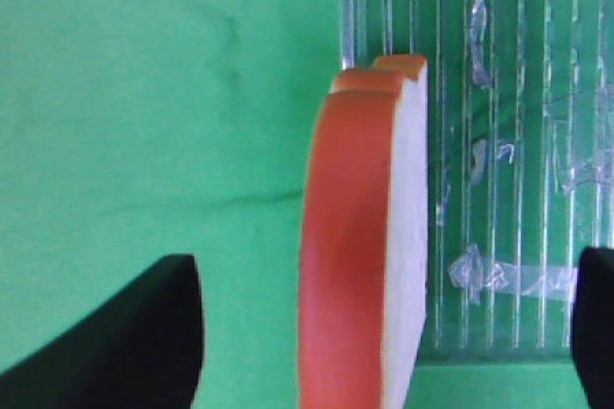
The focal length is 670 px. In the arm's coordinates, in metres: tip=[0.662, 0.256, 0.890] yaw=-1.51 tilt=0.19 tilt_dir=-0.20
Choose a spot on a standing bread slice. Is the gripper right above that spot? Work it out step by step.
Standing bread slice: pixel (346, 275)
Where the gripper would land: (376, 248)
Error right in the image ≈ -0.007 m
Error up in the image ≈ -0.006 m
Image right, in the arm's axes = (cos(yaw), sin(yaw)) = (cos(-1.51), sin(-1.51)) = (0.061, -0.998)
Image up, in the arm's axes = (-sin(yaw), cos(yaw)) = (0.998, 0.061)
Move = error right × image right + error up × image up = -0.007 × (0.061, -0.998) + (-0.006) × (0.998, 0.061) = (-0.006, 0.007) m
Goal = tip + move = (0.662, 0.256) + (-0.006, 0.007) = (0.656, 0.263) m
Distance to move = √((-0.006)² + 0.007²) = 0.009 m
Lined up (within 0.02 m)? 0.009 < 0.02, so yes
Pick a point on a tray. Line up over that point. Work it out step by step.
Tray: pixel (566, 26)
Where the gripper would land: (376, 248)
Error right in the image ≈ 0.084 m
Error up in the image ≈ 0.044 m
Image right, in the arm's axes = (cos(yaw), sin(yaw)) = (cos(-1.51), sin(-1.51)) = (0.061, -0.998)
Image up, in the arm's axes = (-sin(yaw), cos(yaw)) = (0.998, 0.061)
Move = error right × image right + error up × image up = 0.084 × (0.061, -0.998) + 0.044 × (0.998, 0.061) = (0.049, -0.081) m
Goal = tip + move = (0.662, 0.256) + (0.049, -0.081) = (0.711, 0.175) m
Distance to move = √(0.049² + (-0.081)²) = 0.095 m
Lined up before moving (within 0.02 m)? 0.095 ≥ 0.02, so no
